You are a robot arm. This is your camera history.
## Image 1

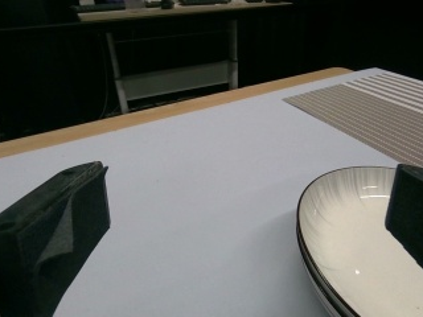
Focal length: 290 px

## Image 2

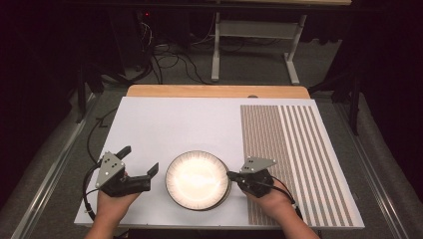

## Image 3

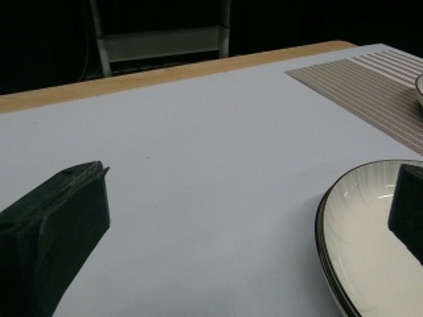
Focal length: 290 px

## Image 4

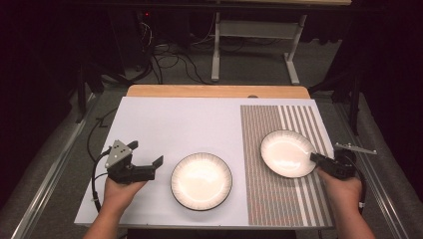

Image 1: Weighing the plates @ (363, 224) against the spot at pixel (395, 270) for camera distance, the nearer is the spot at pixel (395, 270).
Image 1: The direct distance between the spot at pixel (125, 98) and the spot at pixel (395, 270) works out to 64.7 inches.
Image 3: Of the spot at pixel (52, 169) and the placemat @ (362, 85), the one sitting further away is the placemat @ (362, 85).
